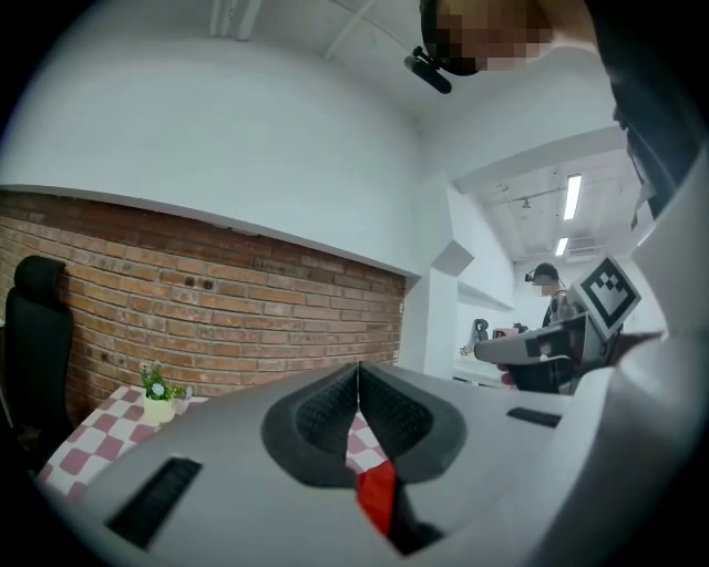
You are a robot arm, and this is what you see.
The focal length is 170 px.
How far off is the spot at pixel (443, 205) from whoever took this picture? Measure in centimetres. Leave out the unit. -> 94.3
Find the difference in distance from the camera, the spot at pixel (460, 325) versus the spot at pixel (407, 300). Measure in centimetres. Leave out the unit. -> 58.6
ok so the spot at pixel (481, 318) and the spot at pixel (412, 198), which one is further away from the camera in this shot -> spot at pixel (481, 318)
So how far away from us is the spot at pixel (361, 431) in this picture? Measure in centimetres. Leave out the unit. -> 46.6
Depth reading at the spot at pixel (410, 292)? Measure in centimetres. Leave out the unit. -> 107.8
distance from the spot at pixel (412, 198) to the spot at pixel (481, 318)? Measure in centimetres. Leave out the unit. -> 217.6
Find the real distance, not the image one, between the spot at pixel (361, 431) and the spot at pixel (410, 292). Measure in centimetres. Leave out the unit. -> 83.0
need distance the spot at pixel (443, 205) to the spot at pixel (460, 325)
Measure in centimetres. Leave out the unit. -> 135.9
